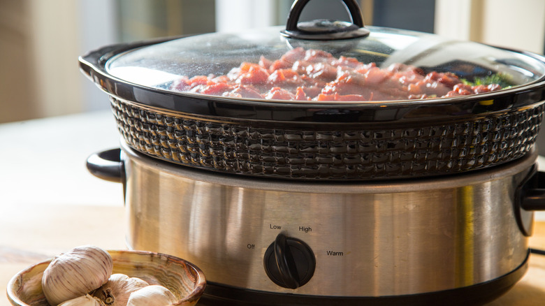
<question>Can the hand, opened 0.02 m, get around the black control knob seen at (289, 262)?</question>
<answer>Nope</answer>
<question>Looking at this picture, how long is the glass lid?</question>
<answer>0.305 m</answer>
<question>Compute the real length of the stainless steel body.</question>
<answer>0.258 m</answer>
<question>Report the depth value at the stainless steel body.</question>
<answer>0.594 m</answer>
